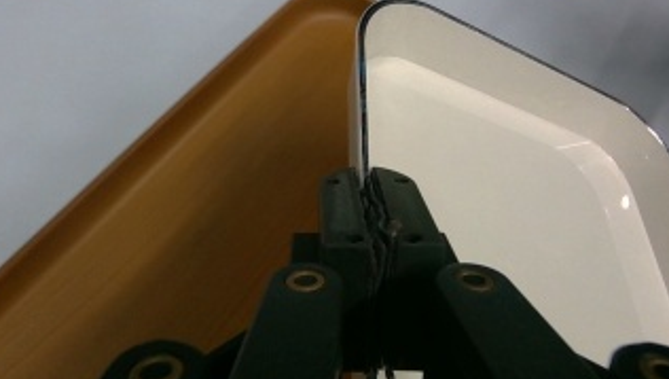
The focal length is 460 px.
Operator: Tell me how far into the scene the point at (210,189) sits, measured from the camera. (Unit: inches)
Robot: It's about 7.2 in away.
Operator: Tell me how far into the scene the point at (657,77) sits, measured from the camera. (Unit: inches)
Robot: It's about 11.5 in away.
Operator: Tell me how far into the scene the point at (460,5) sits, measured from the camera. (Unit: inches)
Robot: It's about 10.6 in away.
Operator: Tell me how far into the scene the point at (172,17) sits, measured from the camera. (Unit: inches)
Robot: It's about 8.3 in away.
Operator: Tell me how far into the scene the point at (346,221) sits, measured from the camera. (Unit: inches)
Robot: It's about 3.3 in away.
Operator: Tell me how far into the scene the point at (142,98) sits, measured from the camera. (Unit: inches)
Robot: It's about 7.6 in away.
